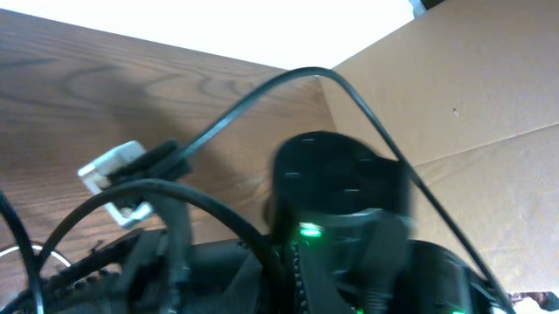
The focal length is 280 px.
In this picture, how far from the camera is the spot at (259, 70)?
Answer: 77.2 cm
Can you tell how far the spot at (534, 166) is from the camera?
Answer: 70.6 cm
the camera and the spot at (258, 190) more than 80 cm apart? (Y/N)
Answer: N
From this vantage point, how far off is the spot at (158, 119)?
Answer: 49.0 cm
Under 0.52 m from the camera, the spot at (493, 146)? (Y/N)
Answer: N
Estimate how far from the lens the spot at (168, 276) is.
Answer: 15.4 cm
